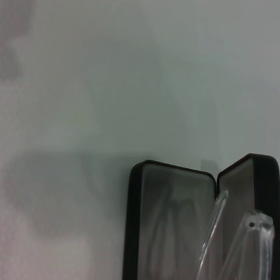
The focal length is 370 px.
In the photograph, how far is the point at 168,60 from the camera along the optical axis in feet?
0.94

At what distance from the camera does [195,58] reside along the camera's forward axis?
300mm

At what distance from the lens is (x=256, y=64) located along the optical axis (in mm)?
338

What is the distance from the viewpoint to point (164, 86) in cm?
27.8

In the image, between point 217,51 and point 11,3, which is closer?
point 11,3

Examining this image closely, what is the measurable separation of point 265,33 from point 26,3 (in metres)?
0.23

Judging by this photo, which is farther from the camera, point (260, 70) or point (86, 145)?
point (260, 70)

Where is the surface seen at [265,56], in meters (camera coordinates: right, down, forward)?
(0.117, -0.078, 0.348)

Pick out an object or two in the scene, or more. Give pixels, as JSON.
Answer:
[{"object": "clear glasses", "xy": [254, 229]}, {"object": "open black glasses case", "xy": [133, 233]}]

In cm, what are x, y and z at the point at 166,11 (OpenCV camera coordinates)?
(2.1, -10.2, 29.6)

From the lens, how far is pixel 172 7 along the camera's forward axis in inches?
11.83

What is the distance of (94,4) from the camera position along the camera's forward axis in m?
0.26

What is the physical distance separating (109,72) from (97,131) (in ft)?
0.14

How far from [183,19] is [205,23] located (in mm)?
23

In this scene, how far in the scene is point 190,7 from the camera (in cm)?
31.1

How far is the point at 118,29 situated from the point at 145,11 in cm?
3.2

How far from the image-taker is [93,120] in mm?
242
